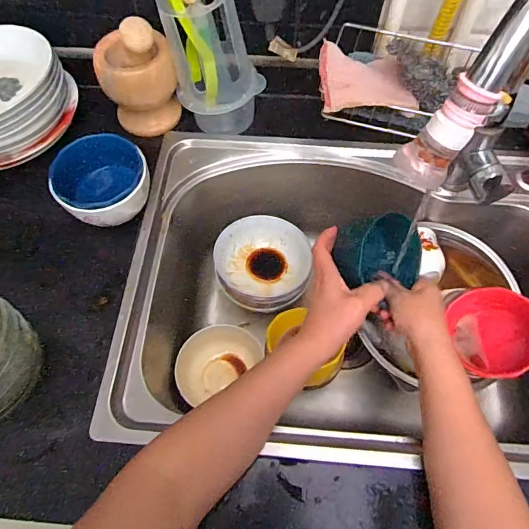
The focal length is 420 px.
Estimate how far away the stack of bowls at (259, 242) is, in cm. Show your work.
Edge pixels: (213, 264), (312, 264)
True span ~ 15.9 cm
Span in pixels = 312 - 213 = 99 px
Distance = focal length * true span / span in pixels = 420 * 15.9 / 99 = 67.5 cm
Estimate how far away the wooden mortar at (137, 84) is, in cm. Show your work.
Edge pixels: (123, 19), (162, 134)
True span ~ 16.3 cm
Span in pixels = sqrt((162 - 123)**2 + (134 - 19)**2) = 121 px
Distance = focal length * true span / span in pixels = 420 * 16.3 / 121 = 56.6 cm
